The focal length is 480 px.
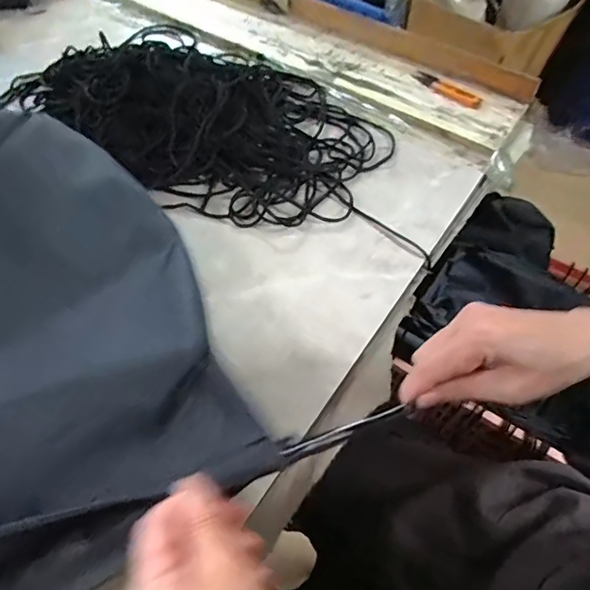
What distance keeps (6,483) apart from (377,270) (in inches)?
13.55

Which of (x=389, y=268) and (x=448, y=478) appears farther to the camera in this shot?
(x=448, y=478)

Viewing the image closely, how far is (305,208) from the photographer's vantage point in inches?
19.61

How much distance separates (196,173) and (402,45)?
0.334 metres

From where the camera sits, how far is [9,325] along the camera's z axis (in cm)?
36.2

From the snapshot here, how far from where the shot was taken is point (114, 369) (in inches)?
13.83

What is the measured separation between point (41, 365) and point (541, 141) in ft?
5.017

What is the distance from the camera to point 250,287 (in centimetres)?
45.7

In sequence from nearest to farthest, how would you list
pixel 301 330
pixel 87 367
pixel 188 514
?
pixel 188 514
pixel 87 367
pixel 301 330

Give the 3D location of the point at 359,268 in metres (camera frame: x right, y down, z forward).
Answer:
(0.064, -0.026, 0.471)

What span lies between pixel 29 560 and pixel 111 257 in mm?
223

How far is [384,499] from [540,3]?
1.457m

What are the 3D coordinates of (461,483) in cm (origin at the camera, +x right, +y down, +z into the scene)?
(18.2, 20.6, 52.3)

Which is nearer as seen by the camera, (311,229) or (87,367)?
(87,367)

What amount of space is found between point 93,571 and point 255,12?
28.80 inches

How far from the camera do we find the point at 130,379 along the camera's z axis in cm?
34.6

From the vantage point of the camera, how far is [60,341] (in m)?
0.361

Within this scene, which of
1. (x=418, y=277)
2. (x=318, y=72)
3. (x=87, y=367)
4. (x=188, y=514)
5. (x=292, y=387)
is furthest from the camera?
(x=318, y=72)

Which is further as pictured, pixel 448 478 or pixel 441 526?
pixel 448 478

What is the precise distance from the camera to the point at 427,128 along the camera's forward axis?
580 mm

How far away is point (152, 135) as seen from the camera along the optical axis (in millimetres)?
524

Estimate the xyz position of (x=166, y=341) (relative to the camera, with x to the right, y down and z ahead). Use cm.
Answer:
(-9.8, 3.5, 36.4)

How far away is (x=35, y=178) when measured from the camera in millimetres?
400
